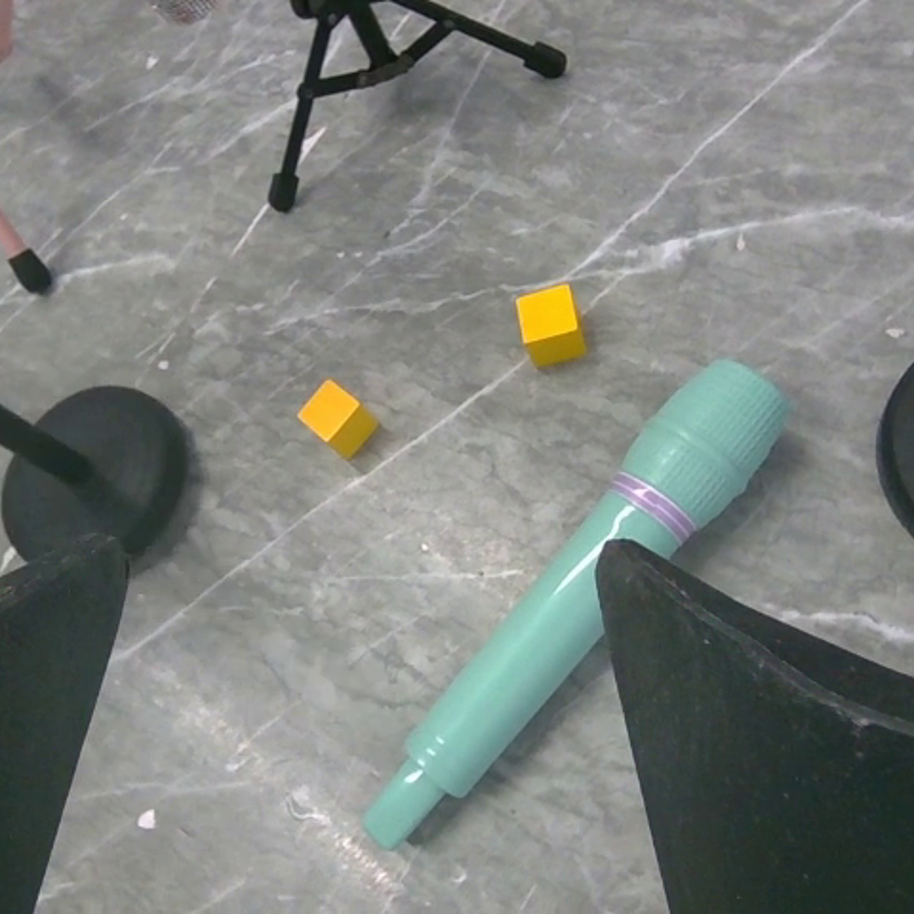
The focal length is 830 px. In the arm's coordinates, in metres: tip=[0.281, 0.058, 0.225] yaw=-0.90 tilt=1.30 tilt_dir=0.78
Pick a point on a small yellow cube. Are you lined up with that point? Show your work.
Small yellow cube: pixel (339, 419)
Where the gripper would land if lowered straight down: (559, 692)
Offset right in the image ≈ -0.092 m
Offset up in the image ≈ 0.130 m
Image right, in the arm's axes = (cos(yaw), sin(yaw)) = (cos(-0.90), sin(-0.90)) = (0.622, -0.783)
Image up, in the arm's axes = (-sin(yaw), cos(yaw)) = (0.783, 0.622)
Move = offset right × image right + offset up × image up = -0.092 × (0.622, -0.783) + 0.130 × (0.783, 0.622) = (0.045, 0.153) m
Goal = tip + move = (0.281, 0.058) + (0.045, 0.153) = (0.326, 0.211) m
Length of the move = √(0.045² + 0.153²) = 0.159 m
Lined up (within 0.02 m)? 0.159 ≥ 0.02, so no
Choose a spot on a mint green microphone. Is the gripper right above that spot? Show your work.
Mint green microphone: pixel (705, 442)
Where the gripper would land if lowered straight down: (559, 692)
Offset right in the image ≈ 0.066 m
Offset up in the image ≈ 0.085 m
Image right, in the arm's axes = (cos(yaw), sin(yaw)) = (cos(-0.90), sin(-0.90)) = (0.622, -0.783)
Image up, in the arm's axes = (-sin(yaw), cos(yaw)) = (0.783, 0.622)
Move = offset right × image right + offset up × image up = 0.066 × (0.622, -0.783) + 0.085 × (0.783, 0.622) = (0.108, 0.001) m
Goal = tip + move = (0.281, 0.058) + (0.108, 0.001) = (0.389, 0.059) m
Length of the move = √(0.108² + 0.001²) = 0.108 m
Lined up (within 0.02 m)? 0.108 ≥ 0.02, so no
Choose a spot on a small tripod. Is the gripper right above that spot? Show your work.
Small tripod: pixel (541, 58)
Where the gripper would land if lowered straight down: (559, 692)
Offset right in the image ≈ 0.018 m (as if seen from straight overhead; perspective puts the point's pixel left of the landing spot)
Offset up in the image ≈ 0.329 m
Image right, in the arm's axes = (cos(yaw), sin(yaw)) = (cos(-0.90), sin(-0.90)) = (0.622, -0.783)
Image up, in the arm's axes = (-sin(yaw), cos(yaw)) = (0.783, 0.622)
Move = offset right × image right + offset up × image up = 0.018 × (0.622, -0.783) + 0.329 × (0.783, 0.622) = (0.269, 0.191) m
Goal = tip + move = (0.281, 0.058) + (0.269, 0.191) = (0.550, 0.249) m
Length of the move = √(0.269² + 0.191²) = 0.330 m
Lined up (within 0.02 m)? 0.330 ≥ 0.02, so no
